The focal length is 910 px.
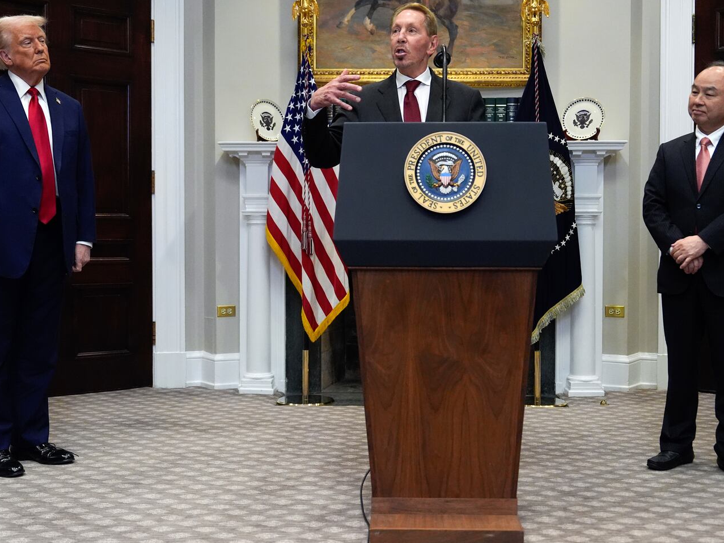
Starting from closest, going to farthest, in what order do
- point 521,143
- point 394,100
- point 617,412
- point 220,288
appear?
point 521,143, point 394,100, point 617,412, point 220,288

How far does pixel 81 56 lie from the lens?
19.5 ft

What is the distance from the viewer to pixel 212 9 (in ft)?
20.3

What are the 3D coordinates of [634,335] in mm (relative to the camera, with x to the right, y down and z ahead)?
(1854, 435, 6186)

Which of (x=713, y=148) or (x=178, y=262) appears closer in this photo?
(x=713, y=148)

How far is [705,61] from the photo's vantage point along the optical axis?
597cm

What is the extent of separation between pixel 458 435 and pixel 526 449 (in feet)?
5.34

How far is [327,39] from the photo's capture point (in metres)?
6.19

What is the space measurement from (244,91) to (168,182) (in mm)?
810

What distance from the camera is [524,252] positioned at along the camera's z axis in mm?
2613

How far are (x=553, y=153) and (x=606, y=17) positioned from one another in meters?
1.16

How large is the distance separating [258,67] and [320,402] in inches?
90.9

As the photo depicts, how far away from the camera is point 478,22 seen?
6.14 m

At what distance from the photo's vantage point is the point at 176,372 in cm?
631

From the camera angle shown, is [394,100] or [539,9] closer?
[394,100]

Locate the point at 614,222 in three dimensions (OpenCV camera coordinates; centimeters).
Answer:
(171, -33, 612)

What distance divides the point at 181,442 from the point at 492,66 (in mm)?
3285

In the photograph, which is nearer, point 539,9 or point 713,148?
point 713,148

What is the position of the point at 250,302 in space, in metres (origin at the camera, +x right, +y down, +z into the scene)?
(-0.73, 0.20, 5.98)

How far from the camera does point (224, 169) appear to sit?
6.21 metres

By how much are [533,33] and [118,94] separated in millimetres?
2793

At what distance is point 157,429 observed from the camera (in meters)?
4.82

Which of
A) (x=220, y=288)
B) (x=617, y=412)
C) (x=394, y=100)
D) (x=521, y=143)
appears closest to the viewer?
(x=521, y=143)
